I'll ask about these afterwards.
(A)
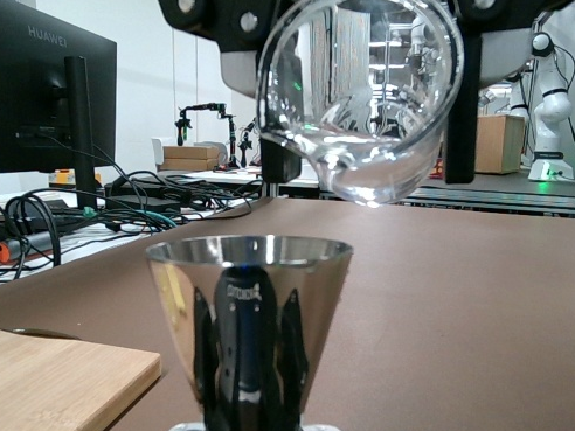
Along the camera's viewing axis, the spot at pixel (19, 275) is 577mm out.
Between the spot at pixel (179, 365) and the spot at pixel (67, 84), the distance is 787mm.
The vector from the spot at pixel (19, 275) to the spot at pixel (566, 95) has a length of 2495mm.
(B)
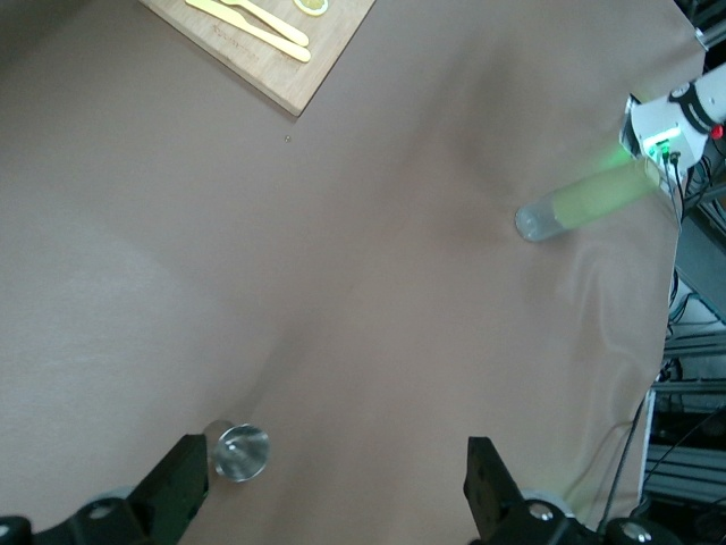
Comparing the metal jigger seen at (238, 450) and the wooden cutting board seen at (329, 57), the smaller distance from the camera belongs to the metal jigger.
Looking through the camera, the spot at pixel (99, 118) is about 502mm away.
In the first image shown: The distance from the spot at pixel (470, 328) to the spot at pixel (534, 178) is 2188mm.
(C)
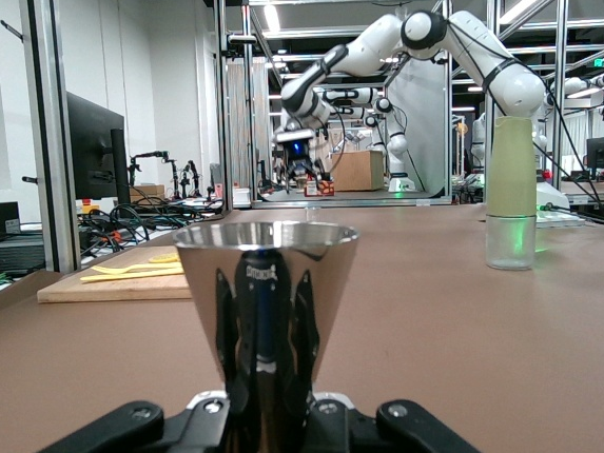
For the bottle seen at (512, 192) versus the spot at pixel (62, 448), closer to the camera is the spot at pixel (62, 448).
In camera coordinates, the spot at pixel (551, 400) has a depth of 275mm.
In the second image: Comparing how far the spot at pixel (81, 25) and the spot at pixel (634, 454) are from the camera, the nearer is the spot at pixel (81, 25).
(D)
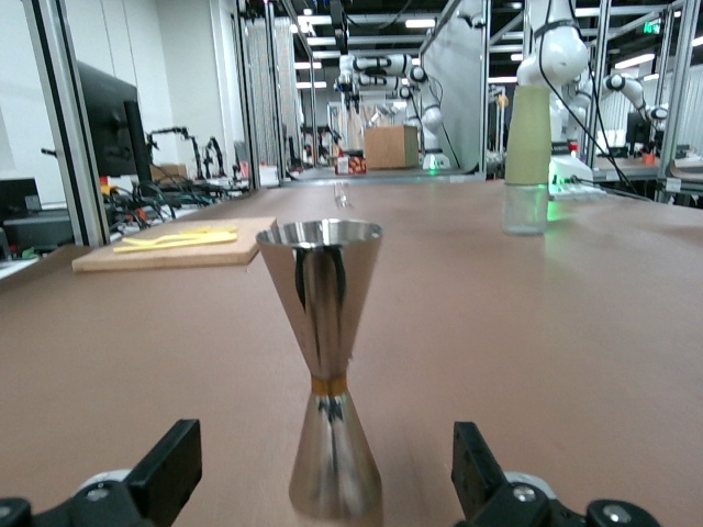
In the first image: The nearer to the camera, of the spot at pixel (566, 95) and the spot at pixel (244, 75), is the spot at pixel (244, 75).
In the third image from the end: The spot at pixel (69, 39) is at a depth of 507mm.
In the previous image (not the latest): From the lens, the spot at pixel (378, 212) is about 1638mm away.
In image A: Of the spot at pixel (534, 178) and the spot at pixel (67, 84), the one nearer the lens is the spot at pixel (67, 84).
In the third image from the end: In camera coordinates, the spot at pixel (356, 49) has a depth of 712mm.
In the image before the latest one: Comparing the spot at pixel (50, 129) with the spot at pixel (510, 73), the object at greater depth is the spot at pixel (510, 73).
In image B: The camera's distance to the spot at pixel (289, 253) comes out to 577mm.
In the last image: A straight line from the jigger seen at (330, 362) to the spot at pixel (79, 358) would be 261mm long.
